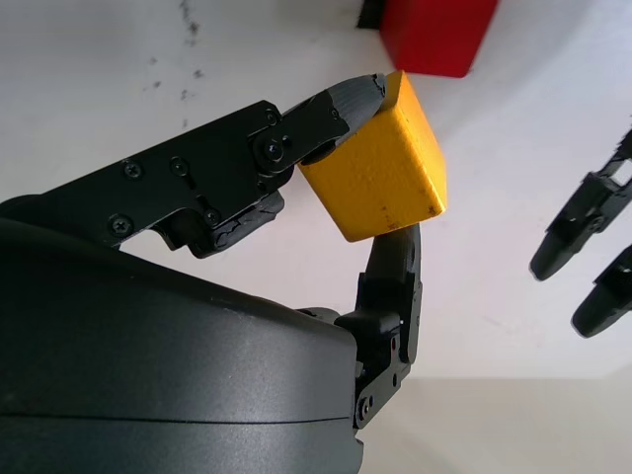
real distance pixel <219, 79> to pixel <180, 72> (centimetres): 3
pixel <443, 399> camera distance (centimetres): 78
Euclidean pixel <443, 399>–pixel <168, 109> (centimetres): 74
